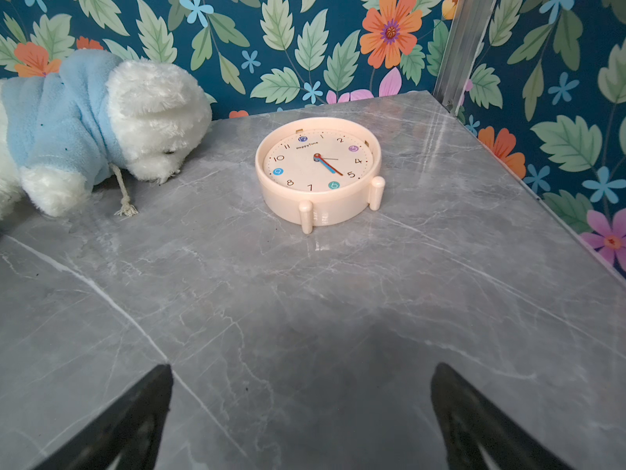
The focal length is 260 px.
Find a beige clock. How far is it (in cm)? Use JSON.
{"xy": [318, 170], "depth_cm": 24.8}
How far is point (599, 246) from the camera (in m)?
0.254
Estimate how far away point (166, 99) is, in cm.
23.6
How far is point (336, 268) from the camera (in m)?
0.215
